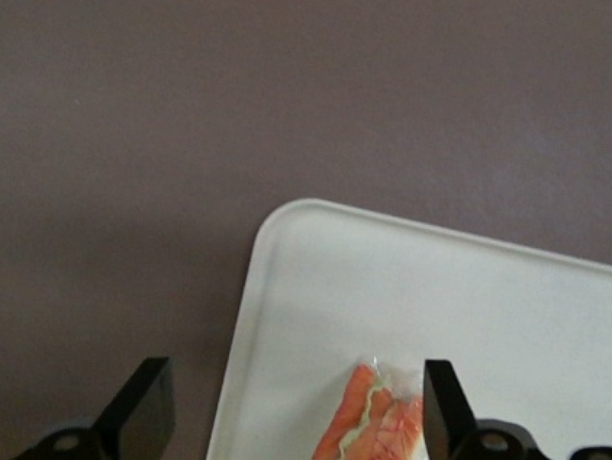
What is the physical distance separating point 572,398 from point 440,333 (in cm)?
8.8

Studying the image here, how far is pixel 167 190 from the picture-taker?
14.01 inches

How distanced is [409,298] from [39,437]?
248 mm

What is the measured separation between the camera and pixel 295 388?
34.9cm

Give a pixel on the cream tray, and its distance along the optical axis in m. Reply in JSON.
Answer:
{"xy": [601, 335], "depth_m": 0.328}

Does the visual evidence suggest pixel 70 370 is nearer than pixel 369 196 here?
No

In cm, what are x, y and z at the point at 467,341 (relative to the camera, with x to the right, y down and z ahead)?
(9.8, 6.7, 33.7)

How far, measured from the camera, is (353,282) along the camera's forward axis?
13.51 inches

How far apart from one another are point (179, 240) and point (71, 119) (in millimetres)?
103

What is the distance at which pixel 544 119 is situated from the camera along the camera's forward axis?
32.8cm

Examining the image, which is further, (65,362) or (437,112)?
(65,362)

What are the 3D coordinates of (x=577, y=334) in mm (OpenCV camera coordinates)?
(163, 63, 330)

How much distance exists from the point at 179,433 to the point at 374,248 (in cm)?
16.7

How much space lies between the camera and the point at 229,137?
13.78 inches

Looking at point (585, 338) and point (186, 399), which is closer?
point (585, 338)

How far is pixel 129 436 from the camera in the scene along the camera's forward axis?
5.01 inches

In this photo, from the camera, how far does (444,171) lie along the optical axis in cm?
33.6

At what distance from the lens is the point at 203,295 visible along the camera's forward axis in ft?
1.17
